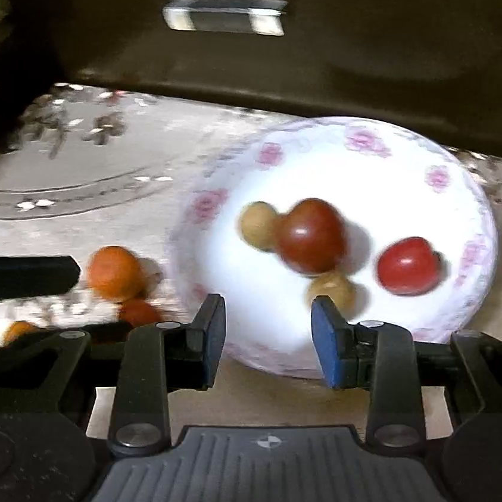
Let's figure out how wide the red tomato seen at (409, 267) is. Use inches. About 1.3 inches across.
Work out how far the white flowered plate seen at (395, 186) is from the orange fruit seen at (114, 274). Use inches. They're about 7.2 inches apart.
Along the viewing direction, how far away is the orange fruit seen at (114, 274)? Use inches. Roughly 9.7 inches.
